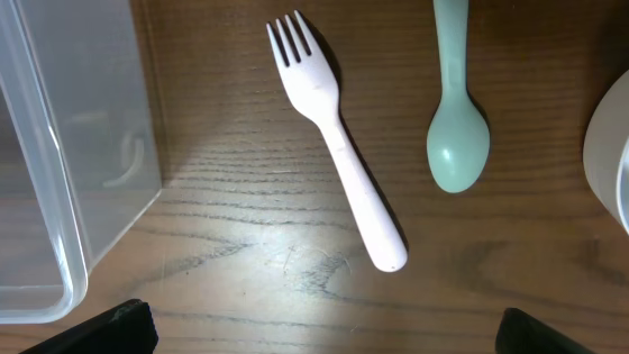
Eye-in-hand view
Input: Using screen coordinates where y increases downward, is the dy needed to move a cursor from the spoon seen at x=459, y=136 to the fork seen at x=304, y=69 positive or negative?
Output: Negative.
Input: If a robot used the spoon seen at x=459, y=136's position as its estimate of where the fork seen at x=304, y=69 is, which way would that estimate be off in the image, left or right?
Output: Right.
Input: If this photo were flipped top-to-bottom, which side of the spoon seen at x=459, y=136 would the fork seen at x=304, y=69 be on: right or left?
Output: Left.
